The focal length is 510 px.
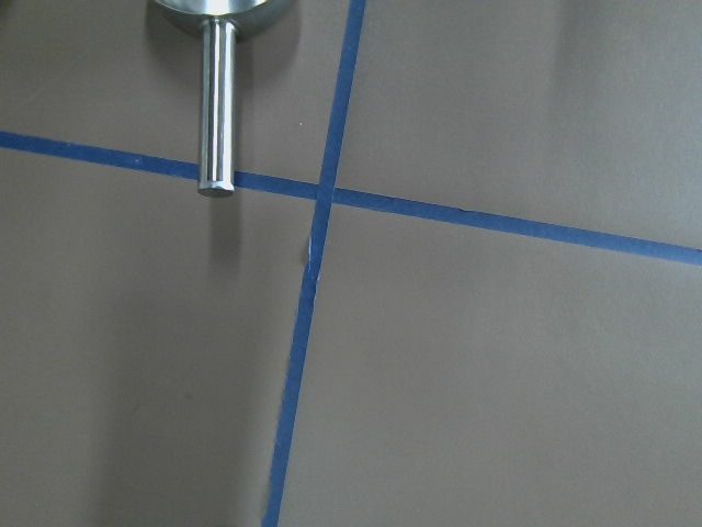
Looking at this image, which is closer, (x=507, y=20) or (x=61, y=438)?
(x=61, y=438)

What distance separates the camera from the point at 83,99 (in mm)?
315

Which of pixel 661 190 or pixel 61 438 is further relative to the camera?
pixel 661 190

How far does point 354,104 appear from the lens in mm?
322

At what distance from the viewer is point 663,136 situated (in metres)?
0.331

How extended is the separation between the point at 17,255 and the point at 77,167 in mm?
65

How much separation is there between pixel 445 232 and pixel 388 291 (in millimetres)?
52

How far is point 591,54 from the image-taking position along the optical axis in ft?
1.085

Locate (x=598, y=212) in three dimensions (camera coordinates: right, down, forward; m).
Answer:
(0.159, -0.032, 0.328)

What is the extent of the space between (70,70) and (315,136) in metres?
0.157

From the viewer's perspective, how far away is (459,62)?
0.326 m

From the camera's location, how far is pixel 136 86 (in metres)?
0.316

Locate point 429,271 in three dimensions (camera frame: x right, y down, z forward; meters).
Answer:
(0.049, 0.006, 0.322)

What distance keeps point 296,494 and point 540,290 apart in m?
0.199

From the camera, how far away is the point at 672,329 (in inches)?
12.90

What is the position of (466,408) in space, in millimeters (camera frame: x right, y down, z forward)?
(72, 93, 320)

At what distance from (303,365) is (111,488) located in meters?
0.138

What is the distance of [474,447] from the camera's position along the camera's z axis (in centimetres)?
31.9

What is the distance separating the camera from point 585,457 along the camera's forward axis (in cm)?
32.2

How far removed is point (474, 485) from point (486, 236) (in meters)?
0.157
